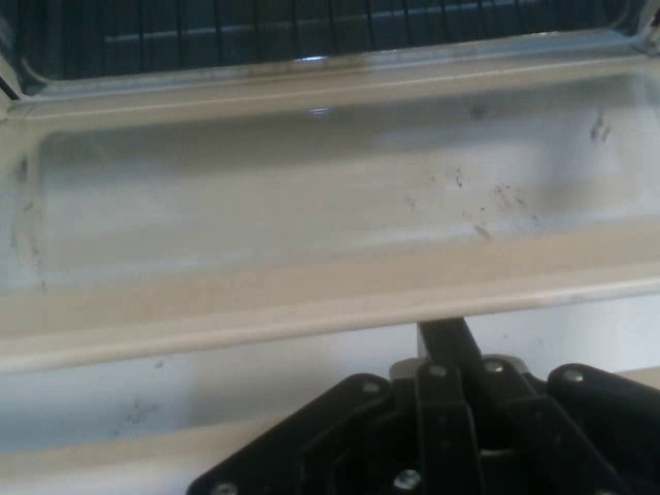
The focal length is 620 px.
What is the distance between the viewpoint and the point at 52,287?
38.3cm

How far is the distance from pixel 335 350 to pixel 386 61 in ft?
0.584

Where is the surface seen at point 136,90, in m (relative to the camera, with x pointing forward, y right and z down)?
(0.368, -0.114, -0.092)

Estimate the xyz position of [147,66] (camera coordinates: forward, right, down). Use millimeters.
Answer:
(405, -118, -116)

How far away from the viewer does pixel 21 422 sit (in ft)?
1.158

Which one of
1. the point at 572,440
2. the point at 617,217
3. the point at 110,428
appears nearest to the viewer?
the point at 572,440

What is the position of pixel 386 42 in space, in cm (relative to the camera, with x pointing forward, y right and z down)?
(41.9, 3.7, -13.7)

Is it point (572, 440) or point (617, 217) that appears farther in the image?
point (617, 217)

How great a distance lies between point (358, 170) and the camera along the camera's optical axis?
40.8 centimetres

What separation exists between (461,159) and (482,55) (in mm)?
66

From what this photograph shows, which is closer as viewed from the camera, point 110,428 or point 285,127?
point 110,428

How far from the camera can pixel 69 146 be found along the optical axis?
414mm

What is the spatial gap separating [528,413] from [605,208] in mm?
323

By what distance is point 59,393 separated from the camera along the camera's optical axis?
358 mm

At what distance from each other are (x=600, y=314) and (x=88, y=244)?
1.035 ft

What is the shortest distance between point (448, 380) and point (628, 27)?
1.117 feet

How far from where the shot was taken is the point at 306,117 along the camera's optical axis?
1.381ft

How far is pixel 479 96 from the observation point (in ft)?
1.398

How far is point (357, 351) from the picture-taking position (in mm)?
374

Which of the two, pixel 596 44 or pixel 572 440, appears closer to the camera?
pixel 572 440

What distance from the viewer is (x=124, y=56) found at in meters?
0.407

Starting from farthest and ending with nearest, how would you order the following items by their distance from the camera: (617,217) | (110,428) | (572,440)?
(617,217), (110,428), (572,440)

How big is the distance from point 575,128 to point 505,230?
0.090 m
